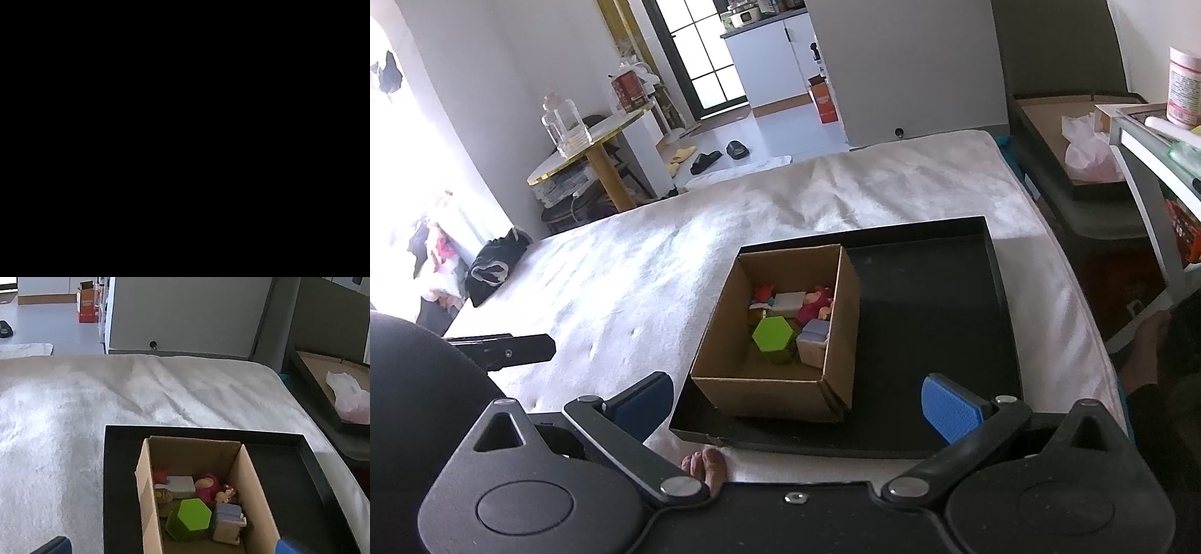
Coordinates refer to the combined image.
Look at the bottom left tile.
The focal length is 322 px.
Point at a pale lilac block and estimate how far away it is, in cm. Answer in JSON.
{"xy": [228, 520], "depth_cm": 44.9}
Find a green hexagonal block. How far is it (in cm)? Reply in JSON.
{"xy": [190, 518], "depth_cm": 43.9}
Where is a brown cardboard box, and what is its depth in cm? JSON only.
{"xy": [150, 520], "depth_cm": 39.7}
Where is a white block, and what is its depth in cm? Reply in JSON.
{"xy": [181, 485], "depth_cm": 51.4}
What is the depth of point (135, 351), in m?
1.910
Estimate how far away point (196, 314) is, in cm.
181.3
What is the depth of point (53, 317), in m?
2.324
